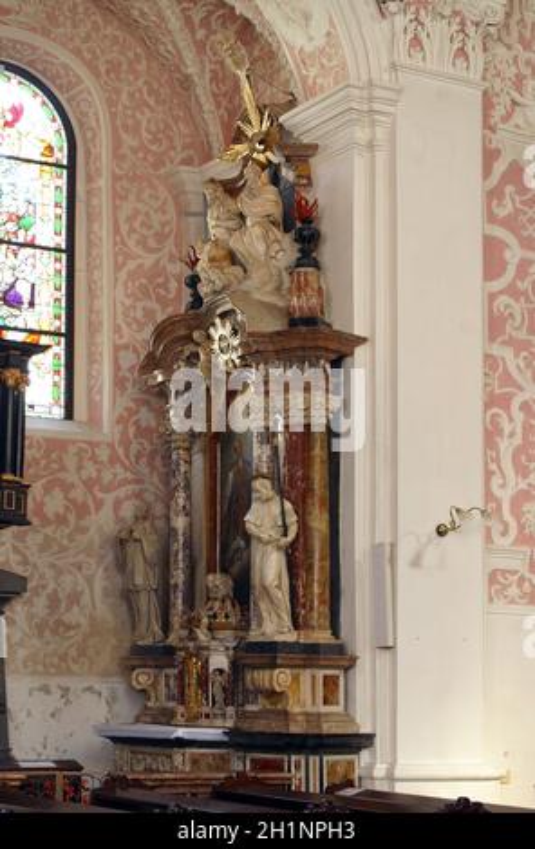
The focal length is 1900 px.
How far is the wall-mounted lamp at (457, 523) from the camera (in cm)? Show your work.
Edges: (434, 533), (486, 508)
Physical span ≈ 36.3 cm
Apparent span = √((486 - 434)² + (533 - 508)²) = 58 px
Distance from the camera = focal length × physical span / apparent span = 1900 × 36.3 / 58 = 1189.1 cm
